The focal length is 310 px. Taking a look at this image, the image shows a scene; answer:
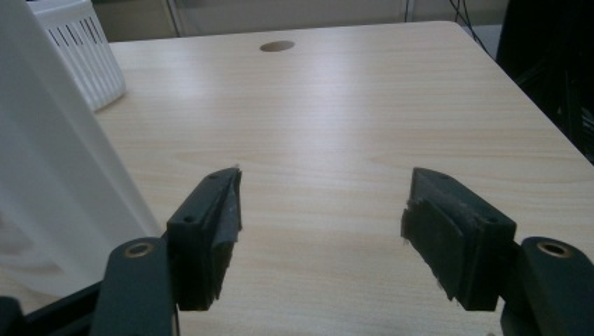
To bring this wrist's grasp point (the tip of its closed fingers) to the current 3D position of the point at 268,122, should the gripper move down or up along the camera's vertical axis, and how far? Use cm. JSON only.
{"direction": "up", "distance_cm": 5.3}

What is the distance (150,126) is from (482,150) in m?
0.332

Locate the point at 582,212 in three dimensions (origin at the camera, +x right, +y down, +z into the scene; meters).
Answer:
(0.169, 0.026, 0.179)

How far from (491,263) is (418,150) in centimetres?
18.6

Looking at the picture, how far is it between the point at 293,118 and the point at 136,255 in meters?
0.264

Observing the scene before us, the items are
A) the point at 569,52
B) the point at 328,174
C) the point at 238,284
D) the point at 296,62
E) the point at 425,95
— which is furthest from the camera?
the point at 569,52

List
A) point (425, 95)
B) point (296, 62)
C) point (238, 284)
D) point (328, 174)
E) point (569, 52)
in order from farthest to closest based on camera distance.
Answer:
point (569, 52) > point (296, 62) > point (425, 95) > point (328, 174) > point (238, 284)

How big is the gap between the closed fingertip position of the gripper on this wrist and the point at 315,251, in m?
0.082

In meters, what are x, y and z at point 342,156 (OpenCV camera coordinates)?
(0.038, -0.010, 0.252)

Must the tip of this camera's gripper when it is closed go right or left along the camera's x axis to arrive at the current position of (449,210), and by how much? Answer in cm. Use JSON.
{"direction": "right", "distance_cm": 3.2}

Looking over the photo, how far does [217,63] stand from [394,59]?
0.272 m

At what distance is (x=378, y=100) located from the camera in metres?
0.321

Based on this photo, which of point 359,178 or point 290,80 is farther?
point 290,80

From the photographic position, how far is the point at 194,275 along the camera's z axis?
0.069m

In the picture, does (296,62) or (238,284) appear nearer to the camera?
(238,284)

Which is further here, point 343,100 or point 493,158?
point 343,100

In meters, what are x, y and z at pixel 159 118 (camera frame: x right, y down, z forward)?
(-0.163, -0.059, 0.361)

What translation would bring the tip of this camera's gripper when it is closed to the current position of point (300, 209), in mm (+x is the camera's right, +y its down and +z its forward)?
(-6, 22, 99)

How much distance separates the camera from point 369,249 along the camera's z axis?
6.97 inches

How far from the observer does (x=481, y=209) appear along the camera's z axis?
7.4 centimetres

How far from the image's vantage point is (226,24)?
5.186ft

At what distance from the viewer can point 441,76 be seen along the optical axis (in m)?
0.349

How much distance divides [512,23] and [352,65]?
1.043 m

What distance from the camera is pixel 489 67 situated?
1.155 feet

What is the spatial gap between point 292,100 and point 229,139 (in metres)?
0.093

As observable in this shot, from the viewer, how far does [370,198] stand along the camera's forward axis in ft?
0.689

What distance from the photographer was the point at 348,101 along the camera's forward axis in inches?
12.92
